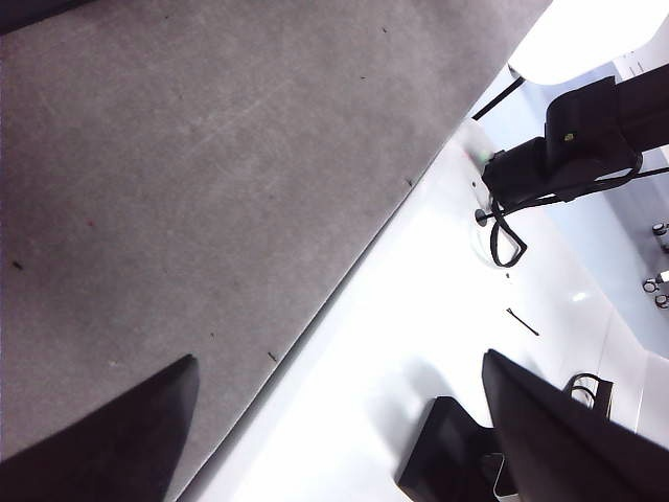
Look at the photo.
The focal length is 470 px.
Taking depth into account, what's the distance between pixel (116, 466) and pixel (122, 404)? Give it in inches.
0.5
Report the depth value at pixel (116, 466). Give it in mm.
85
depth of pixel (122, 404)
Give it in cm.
9.4
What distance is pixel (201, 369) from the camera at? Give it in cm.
29.5
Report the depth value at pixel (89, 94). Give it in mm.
291
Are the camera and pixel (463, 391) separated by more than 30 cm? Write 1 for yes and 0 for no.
1
